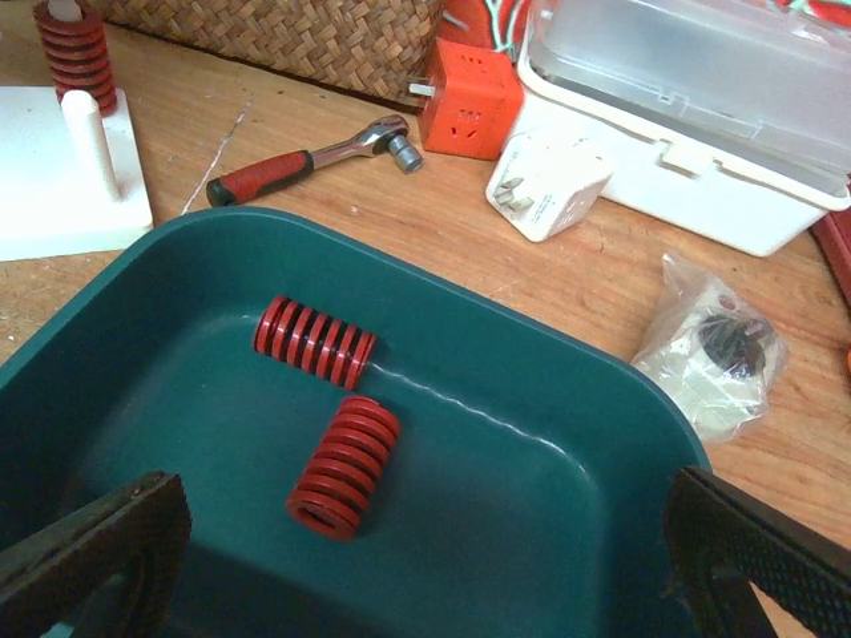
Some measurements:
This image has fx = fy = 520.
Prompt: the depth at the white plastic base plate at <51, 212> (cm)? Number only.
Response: 25.1

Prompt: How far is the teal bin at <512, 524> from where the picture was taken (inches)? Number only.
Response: 9.2

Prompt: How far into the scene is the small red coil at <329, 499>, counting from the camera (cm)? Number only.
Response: 19.4

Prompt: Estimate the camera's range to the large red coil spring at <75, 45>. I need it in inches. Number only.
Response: 10.3

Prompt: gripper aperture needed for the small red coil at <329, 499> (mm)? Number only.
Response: 28

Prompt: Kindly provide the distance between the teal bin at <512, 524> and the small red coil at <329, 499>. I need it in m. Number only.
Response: 0.090

